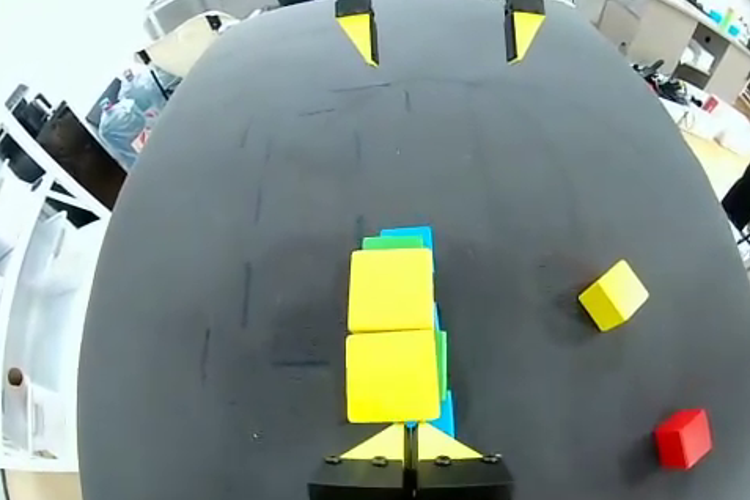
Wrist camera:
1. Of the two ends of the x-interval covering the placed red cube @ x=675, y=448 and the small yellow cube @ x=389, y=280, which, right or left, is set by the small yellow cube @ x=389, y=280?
left
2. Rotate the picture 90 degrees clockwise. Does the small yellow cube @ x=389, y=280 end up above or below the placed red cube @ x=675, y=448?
above
